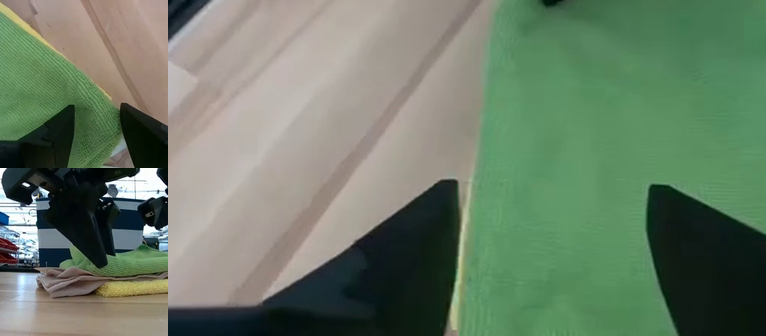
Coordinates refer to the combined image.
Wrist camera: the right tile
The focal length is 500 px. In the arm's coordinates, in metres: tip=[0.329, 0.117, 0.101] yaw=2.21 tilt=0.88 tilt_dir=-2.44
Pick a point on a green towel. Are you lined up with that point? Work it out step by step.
Green towel: pixel (708, 102)
Where the gripper would land if lowered vertically: (552, 288)
Offset right in the image ≈ 0.072 m
Offset up in the image ≈ 0.079 m
Image right, in the arm's axes = (cos(yaw), sin(yaw)) = (cos(2.21), sin(2.21)) = (-0.597, 0.803)
Image up, in the arm's axes = (-sin(yaw), cos(yaw)) = (-0.803, -0.597)
Move = offset right * image right + offset up * image up = 0.072 * (-0.597, 0.803) + 0.079 * (-0.803, -0.597) = (-0.106, 0.011) m
Target = tip + move = (0.329, 0.117) + (-0.106, 0.011) = (0.223, 0.128) m
Distance to move = sqrt((-0.106)^2 + 0.011^2) = 0.107 m
Lined up (within 0.02 m)? 0.107 >= 0.02, so no
